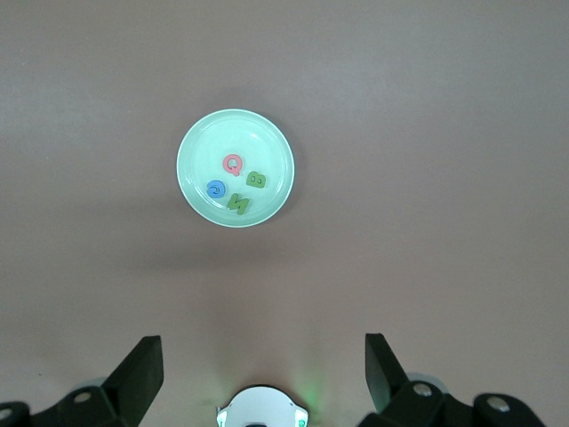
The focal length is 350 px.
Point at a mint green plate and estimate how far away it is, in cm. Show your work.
Location: (236, 162)
Endpoints: (235, 109), (235, 227)
Span in pixels = 227 - 109 = 118 px
Actual span: about 19.8 cm
Depth = focal length * actual span / span in pixels = 350 * 19.8 / 118 = 58.7 cm
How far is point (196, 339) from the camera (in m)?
0.683
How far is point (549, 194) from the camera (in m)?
0.596
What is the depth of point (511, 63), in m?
0.548
